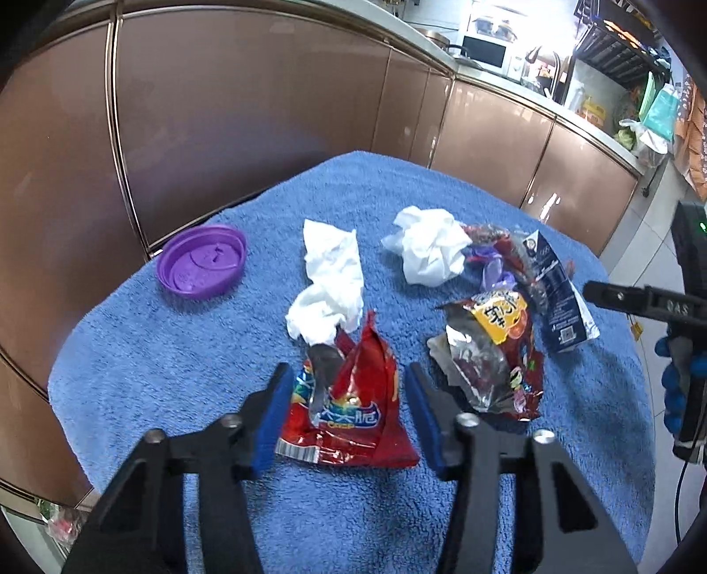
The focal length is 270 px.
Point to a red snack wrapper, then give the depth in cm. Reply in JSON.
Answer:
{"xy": [349, 411], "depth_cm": 10.6}

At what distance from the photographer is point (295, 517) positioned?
0.10 m

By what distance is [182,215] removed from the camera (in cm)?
30.9

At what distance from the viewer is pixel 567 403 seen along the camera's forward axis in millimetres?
165

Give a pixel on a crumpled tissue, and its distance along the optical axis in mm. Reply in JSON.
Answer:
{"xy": [429, 252], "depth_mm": 209}

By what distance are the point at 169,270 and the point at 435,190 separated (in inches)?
15.63

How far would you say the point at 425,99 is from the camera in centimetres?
71.3

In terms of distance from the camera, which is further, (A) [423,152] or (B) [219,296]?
(A) [423,152]

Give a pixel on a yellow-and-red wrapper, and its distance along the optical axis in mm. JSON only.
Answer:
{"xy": [495, 353], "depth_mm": 142}

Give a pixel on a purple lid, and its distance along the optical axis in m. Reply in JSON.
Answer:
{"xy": [201, 267], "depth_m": 0.215}

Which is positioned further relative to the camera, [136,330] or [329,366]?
[136,330]

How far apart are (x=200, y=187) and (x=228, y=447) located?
1.174 ft

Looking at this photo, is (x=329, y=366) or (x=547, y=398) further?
(x=547, y=398)

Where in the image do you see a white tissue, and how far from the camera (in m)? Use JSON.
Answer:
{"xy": [332, 283], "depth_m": 0.183}

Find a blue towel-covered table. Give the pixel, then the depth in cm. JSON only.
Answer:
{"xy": [177, 375], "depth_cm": 14.8}

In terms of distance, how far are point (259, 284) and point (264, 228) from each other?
0.269ft

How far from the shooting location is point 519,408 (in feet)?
0.47

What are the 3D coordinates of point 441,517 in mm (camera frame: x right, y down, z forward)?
(51, 123, 109)

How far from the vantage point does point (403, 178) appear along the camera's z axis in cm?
42.5

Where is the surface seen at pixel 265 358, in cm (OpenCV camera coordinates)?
(-5.5, 4.0, 17.0)

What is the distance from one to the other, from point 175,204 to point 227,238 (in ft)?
0.47

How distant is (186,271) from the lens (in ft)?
0.69

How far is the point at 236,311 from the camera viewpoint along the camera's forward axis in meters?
0.19
